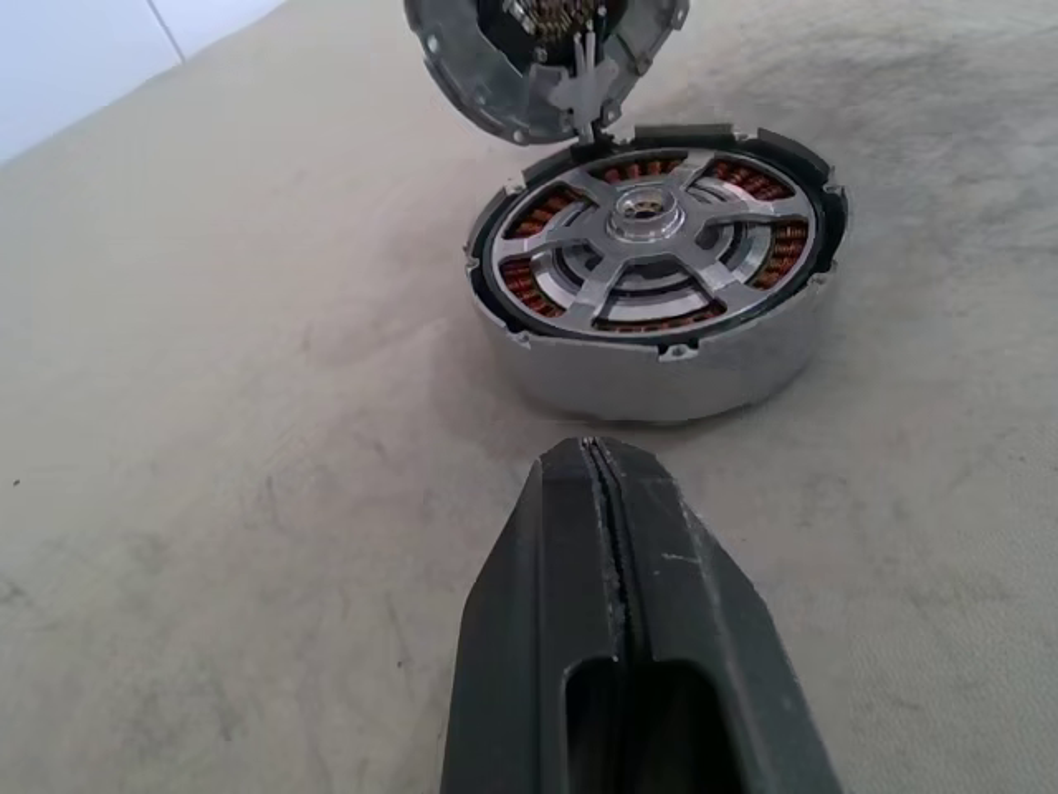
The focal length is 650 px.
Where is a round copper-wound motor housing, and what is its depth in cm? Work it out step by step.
Position in the image: (655, 273)
Opposite edges: (468, 273), (835, 273)
Size in the image = 835 − 468 = 367 px
Physical size ≈ 8.4 cm
Depth = focal length × physical size ÷ size in the image = 650 × 8.4 ÷ 367 = 14.9 cm
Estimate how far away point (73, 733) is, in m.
0.127
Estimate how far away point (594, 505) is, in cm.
7.3
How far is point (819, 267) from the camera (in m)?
0.134
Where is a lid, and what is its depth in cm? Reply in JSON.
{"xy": [538, 70], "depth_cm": 16.1}
